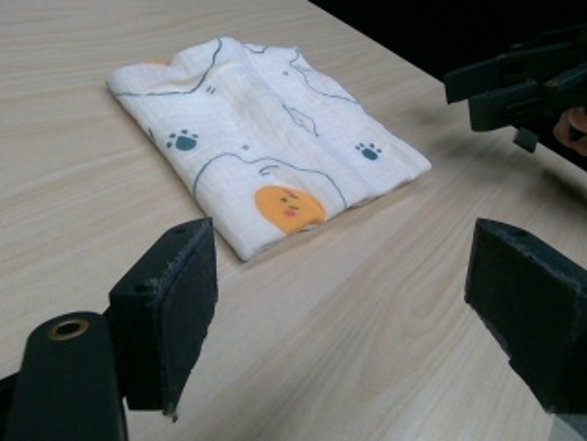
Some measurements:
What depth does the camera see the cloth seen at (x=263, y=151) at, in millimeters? Approx. 219 millimeters.
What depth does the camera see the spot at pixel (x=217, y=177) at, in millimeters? Approx. 190 millimeters.
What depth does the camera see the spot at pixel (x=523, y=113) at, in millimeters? Approx. 238 millimeters.
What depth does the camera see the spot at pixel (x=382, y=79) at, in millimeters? Approx. 374 millimeters.
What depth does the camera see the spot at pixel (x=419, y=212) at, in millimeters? Approx. 243 millimeters.
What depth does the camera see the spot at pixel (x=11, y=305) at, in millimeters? Approx. 137 millimeters.
